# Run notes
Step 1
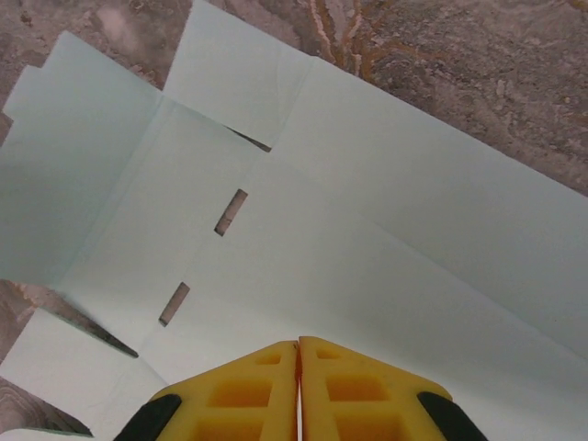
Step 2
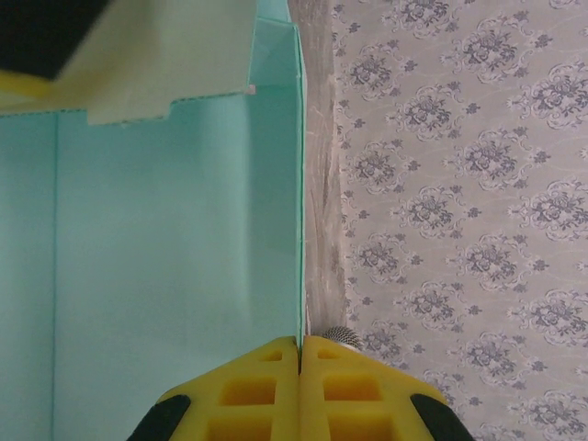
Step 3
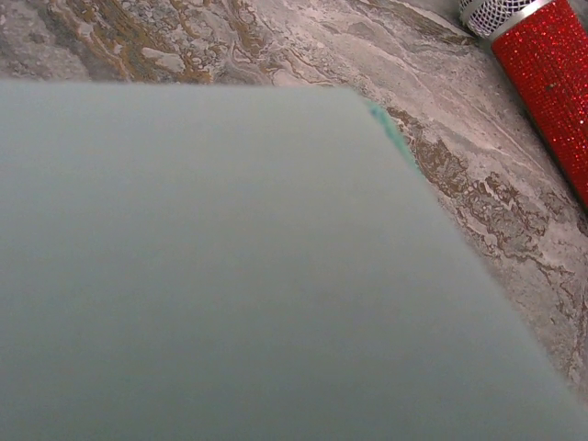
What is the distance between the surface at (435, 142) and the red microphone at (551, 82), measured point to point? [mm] 76
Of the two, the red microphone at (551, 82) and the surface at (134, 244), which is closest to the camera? surface at (134, 244)
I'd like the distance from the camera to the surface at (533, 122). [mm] 226
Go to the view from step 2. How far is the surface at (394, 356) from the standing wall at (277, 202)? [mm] 406
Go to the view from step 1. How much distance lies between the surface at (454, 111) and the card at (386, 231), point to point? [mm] 47
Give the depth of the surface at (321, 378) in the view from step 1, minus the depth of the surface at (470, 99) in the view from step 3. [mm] -139
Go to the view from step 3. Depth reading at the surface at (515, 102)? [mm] 226
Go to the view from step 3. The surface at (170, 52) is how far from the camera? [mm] 144
